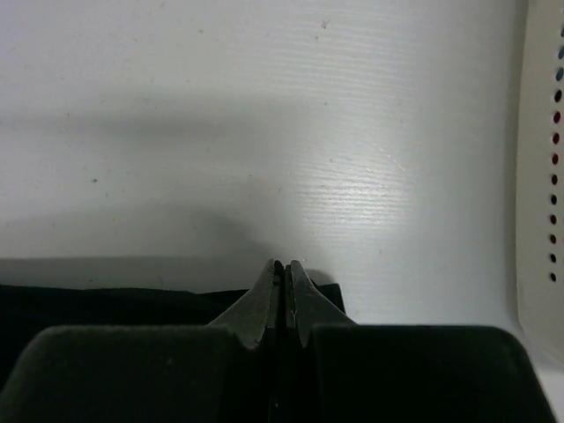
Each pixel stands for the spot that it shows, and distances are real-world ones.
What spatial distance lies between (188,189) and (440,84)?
165mm

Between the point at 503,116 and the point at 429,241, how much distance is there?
8.9cm

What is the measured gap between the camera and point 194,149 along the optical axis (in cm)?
20.8

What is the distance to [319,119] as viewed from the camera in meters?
0.209

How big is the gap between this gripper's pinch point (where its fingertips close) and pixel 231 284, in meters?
0.080

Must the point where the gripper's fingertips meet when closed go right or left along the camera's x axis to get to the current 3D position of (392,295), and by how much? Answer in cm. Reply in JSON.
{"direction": "right", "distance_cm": 7.0}

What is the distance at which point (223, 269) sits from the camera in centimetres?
21.7

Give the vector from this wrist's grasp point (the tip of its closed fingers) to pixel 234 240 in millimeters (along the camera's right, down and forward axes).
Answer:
(-30, -8, 67)

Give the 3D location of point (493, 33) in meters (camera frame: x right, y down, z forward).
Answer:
(0.124, -0.108, 0.206)

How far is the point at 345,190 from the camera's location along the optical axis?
214mm

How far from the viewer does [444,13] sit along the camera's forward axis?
0.204 m

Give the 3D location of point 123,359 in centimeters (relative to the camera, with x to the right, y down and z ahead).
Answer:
(-1.6, 1.4, 3.3)

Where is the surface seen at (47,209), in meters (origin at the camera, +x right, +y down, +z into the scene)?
(-0.145, -0.003, 0.209)

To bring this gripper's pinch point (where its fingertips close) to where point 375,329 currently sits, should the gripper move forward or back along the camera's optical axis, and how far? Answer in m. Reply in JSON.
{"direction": "back", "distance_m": 0.113}

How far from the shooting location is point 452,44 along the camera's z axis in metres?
0.206

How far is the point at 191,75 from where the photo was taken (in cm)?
20.3

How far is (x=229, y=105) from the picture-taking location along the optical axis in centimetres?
20.6

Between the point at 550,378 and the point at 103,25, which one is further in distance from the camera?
the point at 550,378

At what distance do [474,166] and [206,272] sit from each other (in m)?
0.179

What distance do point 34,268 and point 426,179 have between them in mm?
249

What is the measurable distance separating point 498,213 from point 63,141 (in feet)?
0.889

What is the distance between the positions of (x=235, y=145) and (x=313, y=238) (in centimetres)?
7.4

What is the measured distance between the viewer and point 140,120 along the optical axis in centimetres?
20.5
